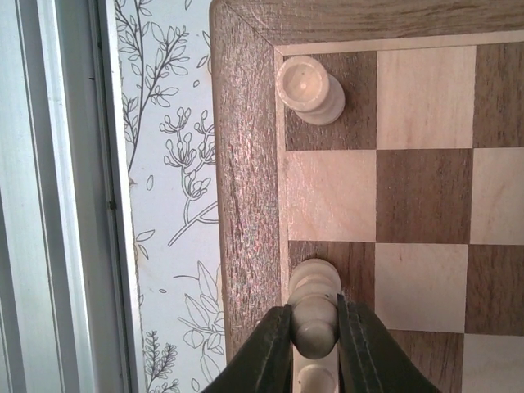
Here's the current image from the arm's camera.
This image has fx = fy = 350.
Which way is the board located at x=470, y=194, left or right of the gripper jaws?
right

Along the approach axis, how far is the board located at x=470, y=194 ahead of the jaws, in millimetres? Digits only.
31

